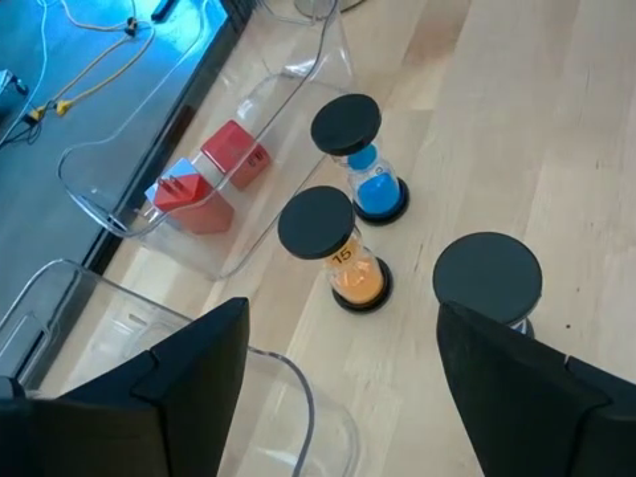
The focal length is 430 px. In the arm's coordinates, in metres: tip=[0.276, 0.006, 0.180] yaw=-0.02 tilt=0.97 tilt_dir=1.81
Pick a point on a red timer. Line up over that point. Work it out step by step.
Red timer: pixel (225, 147)
Spot straight below the gripper: (432, 433)
Error right in the image: about -0.151 m
Error up in the image: about 0.264 m
Image right, in the arm's axes = (cos(yaw), sin(yaw)) = (cos(-0.02), sin(-0.02)) = (1.000, -0.020)
Image up, in the arm's axes = (-sin(yaw), cos(yaw)) = (0.020, 1.000)
Move = error right * image right + error up * image up = -0.151 * (1.000, -0.020) + 0.264 * (0.020, 1.000) = (-0.146, 0.267) m
Target = tip + move = (0.276, 0.006) + (-0.146, 0.267) = (0.130, 0.273) m
Distance to move = sqrt((-0.146)^2 + 0.267^2) = 0.304 m
Already lined up (within 0.02 m)? 0.304 >= 0.02, so no
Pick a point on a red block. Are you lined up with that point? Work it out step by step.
Red block: pixel (184, 191)
Spot straight below the gripper: (432, 433)
Error right in the image: about -0.173 m
Error up in the image: about 0.198 m
Image right, in the arm's axes = (cos(yaw), sin(yaw)) = (cos(-0.02), sin(-0.02)) = (1.000, -0.020)
Image up, in the arm's axes = (-sin(yaw), cos(yaw)) = (0.020, 1.000)
Move = error right * image right + error up * image up = -0.173 * (1.000, -0.020) + 0.198 * (0.020, 1.000) = (-0.169, 0.201) m
Target = tip + move = (0.276, 0.006) + (-0.169, 0.201) = (0.107, 0.207) m
Distance to move = sqrt((-0.169)^2 + 0.201^2) = 0.263 m
Lined up (within 0.02 m)? 0.263 >= 0.02, so no
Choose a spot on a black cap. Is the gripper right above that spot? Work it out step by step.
Black cap: pixel (346, 121)
Spot straight below the gripper: (432, 433)
Error right in the image: about -0.014 m
Error up in the image: about 0.173 m
Image right, in the arm's axes = (cos(yaw), sin(yaw)) = (cos(-0.02), sin(-0.02)) = (1.000, -0.020)
Image up, in the arm's axes = (-sin(yaw), cos(yaw)) = (0.020, 1.000)
Move = error right * image right + error up * image up = -0.014 * (1.000, -0.020) + 0.173 * (0.020, 1.000) = (-0.011, 0.173) m
Target = tip + move = (0.276, 0.006) + (-0.011, 0.173) = (0.265, 0.179) m
Distance to move = sqrt((-0.011)^2 + 0.173^2) = 0.173 m
Lined up (within 0.02 m)? 0.173 >= 0.02, so no
